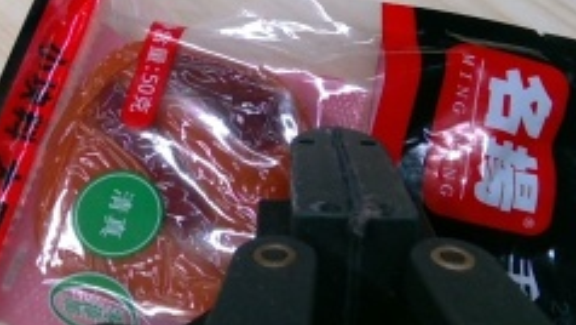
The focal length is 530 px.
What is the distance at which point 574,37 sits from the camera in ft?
0.465

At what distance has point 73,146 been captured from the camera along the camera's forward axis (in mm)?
103

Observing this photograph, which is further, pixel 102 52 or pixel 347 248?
pixel 102 52

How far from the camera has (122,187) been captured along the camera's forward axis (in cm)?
9.9

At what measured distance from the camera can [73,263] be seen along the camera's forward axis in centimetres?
9.6

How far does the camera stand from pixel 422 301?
0.218 feet

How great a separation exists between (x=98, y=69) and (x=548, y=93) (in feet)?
0.305

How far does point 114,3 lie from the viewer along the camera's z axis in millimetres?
124

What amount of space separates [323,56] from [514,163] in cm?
4.6

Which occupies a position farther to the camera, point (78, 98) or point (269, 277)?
point (78, 98)

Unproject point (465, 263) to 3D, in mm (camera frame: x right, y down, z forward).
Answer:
(23, 13, 70)

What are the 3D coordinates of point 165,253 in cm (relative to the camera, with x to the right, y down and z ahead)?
(-2.2, 1.6, 9.7)

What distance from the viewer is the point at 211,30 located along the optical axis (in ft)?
0.400

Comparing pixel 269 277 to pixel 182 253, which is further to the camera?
pixel 182 253

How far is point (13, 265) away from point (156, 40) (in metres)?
0.055

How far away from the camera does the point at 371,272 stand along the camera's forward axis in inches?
2.98

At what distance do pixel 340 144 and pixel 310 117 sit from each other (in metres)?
0.017
